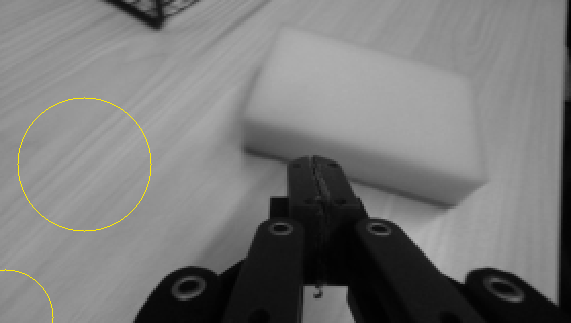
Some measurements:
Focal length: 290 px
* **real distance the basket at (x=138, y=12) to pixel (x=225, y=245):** 6.5 in
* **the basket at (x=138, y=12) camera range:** 7.5 in
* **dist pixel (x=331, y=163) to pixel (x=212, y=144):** 2.9 in
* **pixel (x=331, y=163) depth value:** 4.1 in
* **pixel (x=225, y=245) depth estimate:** 5.0 in
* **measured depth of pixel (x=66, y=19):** 7.2 in
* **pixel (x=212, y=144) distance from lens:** 5.9 in
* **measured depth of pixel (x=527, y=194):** 6.3 in
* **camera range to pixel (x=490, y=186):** 6.3 in
